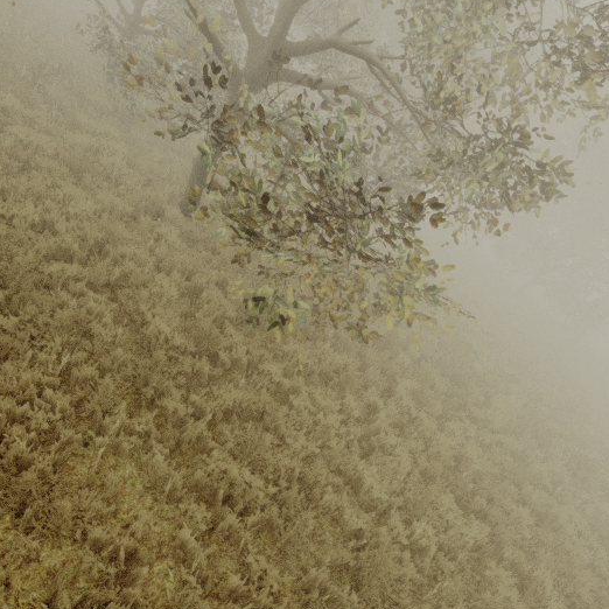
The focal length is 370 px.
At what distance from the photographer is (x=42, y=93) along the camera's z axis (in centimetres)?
1096

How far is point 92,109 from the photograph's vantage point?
11796 millimetres

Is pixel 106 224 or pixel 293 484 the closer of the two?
pixel 293 484

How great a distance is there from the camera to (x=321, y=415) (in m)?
5.65

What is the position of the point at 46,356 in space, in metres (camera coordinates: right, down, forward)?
(-2.99, 0.61, 4.59)

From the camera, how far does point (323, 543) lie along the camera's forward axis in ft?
15.1

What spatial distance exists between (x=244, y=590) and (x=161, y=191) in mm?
7950

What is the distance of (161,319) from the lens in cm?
566

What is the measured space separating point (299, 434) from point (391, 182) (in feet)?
25.8

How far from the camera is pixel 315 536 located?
436 centimetres

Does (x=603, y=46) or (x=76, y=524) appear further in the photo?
(x=603, y=46)

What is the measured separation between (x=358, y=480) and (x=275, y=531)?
1761 millimetres

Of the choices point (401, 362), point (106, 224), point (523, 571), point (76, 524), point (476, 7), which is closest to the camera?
point (76, 524)

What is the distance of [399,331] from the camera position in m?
9.72

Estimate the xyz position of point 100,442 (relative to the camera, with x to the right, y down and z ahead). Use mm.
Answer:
(-2177, 1494, 4197)

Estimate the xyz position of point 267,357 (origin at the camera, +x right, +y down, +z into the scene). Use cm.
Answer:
(-60, 91, 642)

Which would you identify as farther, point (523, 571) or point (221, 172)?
point (523, 571)

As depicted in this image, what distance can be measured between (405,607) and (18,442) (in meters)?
4.54

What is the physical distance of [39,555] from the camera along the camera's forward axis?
3.36 m

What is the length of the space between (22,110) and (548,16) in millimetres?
28809

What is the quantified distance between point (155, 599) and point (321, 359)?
4746 millimetres

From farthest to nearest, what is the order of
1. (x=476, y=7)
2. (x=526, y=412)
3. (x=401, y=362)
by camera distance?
1. (x=526, y=412)
2. (x=401, y=362)
3. (x=476, y=7)

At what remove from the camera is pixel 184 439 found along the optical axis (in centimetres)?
457
